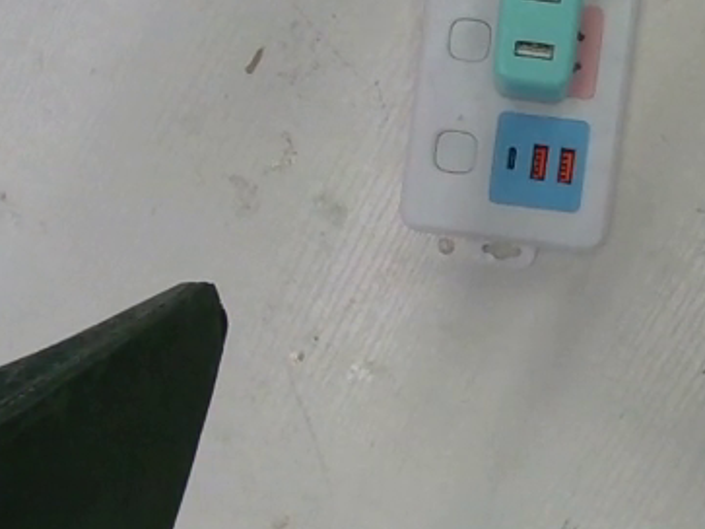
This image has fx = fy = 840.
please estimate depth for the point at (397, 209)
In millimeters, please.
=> 347 mm
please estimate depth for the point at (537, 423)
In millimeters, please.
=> 342 mm
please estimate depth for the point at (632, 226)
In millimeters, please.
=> 326 mm
